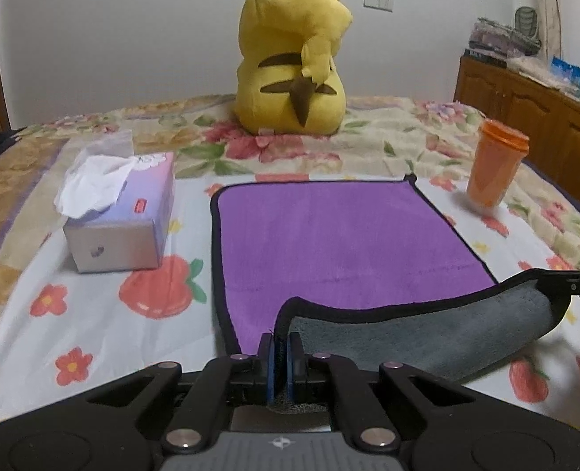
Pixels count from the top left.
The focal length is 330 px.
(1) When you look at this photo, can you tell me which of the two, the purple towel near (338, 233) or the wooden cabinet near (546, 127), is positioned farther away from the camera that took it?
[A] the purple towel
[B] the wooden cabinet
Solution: [B]
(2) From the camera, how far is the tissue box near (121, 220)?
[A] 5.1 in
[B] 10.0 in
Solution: [B]
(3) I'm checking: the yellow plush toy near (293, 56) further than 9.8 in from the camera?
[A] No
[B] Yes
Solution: [B]
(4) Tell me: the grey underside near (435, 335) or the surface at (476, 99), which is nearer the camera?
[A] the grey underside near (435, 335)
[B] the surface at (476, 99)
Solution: [A]
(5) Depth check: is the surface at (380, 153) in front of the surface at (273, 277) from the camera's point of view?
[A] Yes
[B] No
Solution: [B]
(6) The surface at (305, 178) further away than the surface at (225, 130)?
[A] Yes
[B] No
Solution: [B]
